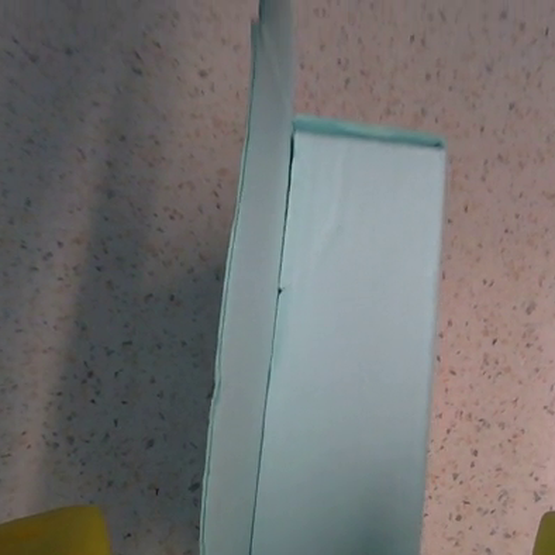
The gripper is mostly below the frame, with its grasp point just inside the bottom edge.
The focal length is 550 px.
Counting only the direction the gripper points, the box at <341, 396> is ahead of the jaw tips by 4.1 cm.
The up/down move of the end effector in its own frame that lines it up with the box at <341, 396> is 0.2 cm up.
